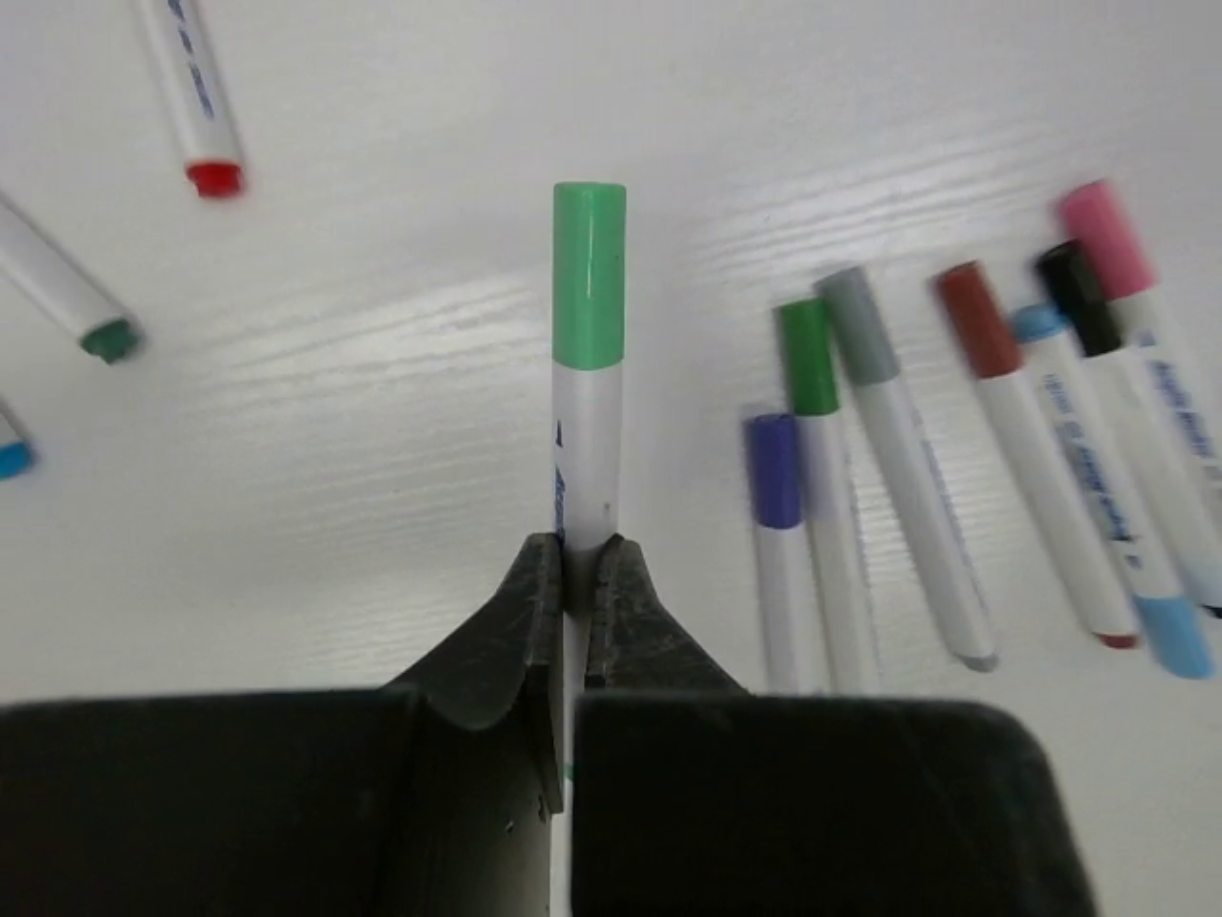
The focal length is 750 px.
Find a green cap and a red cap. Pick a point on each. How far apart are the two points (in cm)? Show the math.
Green cap: pixel (587, 209), depth ~ 11.8 cm
Red cap: pixel (990, 348), depth ~ 19.8 cm
Offset in the image plane ~ 10.5 cm
Depth offset = 19.8 - 11.8 = 8.0 cm
Distance = sqrt(offset in the image plane**2 + depth offset**2) = sqrt(10.5**2 + 8.0**2) = 13.2 cm
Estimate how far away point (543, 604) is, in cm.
10.5
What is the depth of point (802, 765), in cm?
3.2
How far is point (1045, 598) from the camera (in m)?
0.22
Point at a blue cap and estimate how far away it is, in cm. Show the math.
Pixel: (770, 430)
Edge pixels: (770, 414), (777, 527)
Size in the image = sqrt((777 - 770)**2 + (527 - 414)**2) = 113 px
Physical size ~ 3.1 cm
Distance = focal length * physical size / size in the image = 750 * 3.1 / 113 = 20.6 cm
